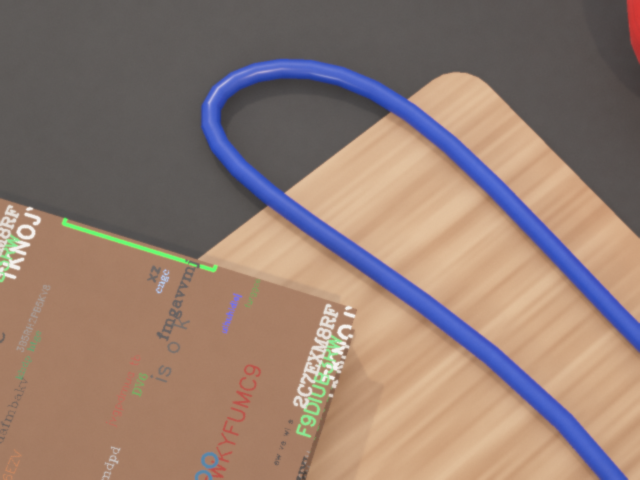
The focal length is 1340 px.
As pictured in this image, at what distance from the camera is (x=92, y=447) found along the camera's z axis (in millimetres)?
325

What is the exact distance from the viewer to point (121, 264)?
34.2cm

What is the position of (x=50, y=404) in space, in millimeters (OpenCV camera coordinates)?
(-66, 40, 328)

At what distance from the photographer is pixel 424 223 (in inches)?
14.42

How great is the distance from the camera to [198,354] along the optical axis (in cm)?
33.3

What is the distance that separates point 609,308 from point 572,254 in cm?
1.8

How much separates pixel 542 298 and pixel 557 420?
0.04m

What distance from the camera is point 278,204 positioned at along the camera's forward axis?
1.189 feet

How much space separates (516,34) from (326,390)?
126mm

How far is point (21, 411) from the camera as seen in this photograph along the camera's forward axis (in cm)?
32.8

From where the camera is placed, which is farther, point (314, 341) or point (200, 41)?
point (200, 41)

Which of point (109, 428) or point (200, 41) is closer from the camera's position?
point (109, 428)

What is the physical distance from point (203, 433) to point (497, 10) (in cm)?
15.4

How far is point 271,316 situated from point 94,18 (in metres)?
0.11

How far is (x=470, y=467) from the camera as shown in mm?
342

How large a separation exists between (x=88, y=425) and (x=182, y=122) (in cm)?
9.5

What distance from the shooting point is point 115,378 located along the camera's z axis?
13.02 inches

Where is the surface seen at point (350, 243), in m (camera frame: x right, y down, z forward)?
(0.008, 0.001, 0.358)

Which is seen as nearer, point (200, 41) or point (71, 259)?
point (71, 259)

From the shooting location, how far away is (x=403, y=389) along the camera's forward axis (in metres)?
0.35

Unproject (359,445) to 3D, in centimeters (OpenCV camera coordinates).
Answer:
(1.0, 5.3, 34.4)
